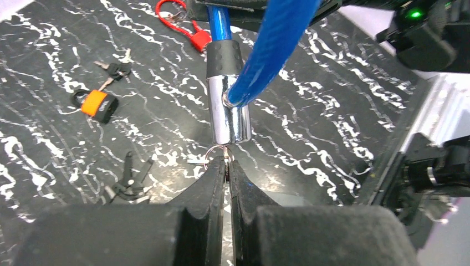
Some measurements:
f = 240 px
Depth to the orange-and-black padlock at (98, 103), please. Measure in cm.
about 38.8 centimeters
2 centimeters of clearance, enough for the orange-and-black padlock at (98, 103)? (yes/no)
no
